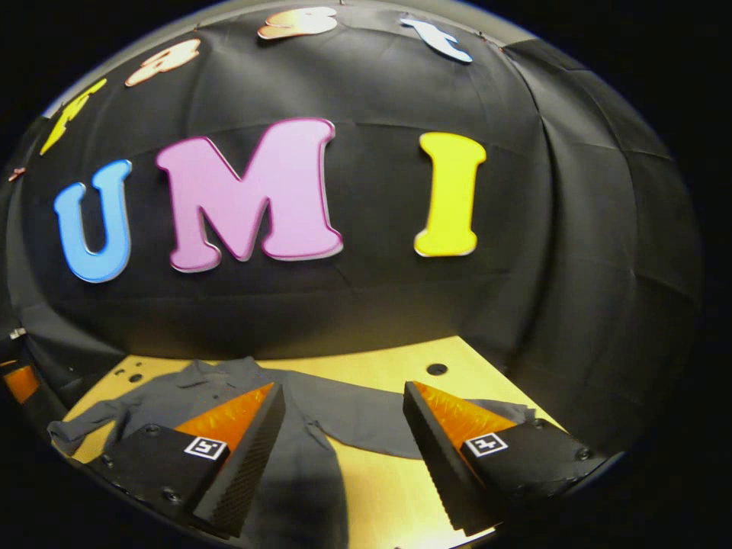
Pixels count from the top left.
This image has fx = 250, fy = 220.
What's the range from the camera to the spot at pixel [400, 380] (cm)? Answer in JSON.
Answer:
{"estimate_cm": 51.6}
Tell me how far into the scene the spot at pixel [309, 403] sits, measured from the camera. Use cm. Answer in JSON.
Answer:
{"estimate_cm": 41.2}
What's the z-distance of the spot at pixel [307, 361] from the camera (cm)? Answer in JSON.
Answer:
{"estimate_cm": 59.6}
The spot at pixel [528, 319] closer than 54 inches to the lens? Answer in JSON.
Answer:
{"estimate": true}
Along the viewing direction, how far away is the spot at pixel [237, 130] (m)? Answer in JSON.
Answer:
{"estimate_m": 0.347}
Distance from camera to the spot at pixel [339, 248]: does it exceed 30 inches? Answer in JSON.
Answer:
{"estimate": false}
